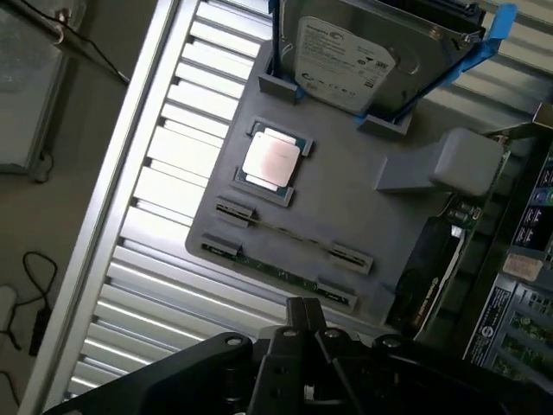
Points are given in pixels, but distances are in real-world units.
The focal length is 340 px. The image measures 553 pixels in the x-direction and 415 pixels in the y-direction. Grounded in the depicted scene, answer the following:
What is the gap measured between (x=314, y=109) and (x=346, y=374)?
0.26 m

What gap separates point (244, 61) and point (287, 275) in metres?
0.20

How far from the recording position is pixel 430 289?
23.8 centimetres

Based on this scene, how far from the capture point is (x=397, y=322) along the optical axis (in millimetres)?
258

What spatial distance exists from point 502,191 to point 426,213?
0.07m

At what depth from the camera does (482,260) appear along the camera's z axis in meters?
0.31

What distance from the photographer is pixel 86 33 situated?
1.11 m

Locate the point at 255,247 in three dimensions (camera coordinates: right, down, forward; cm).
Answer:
(-1.9, 3.3, 31.1)

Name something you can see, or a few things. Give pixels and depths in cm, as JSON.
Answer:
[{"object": "grey tray", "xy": [346, 203], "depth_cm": 30.7}]

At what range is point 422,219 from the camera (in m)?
0.31

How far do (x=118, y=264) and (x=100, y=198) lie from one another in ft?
0.21

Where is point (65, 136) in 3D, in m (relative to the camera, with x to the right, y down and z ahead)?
(-0.715, -0.256, 1.144)

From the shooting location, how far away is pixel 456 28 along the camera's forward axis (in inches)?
6.19

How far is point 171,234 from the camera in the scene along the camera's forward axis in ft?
1.05

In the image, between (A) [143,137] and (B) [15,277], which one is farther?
(B) [15,277]

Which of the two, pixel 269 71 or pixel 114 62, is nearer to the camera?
pixel 269 71

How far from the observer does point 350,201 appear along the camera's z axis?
12.09 inches

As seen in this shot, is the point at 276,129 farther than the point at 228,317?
No
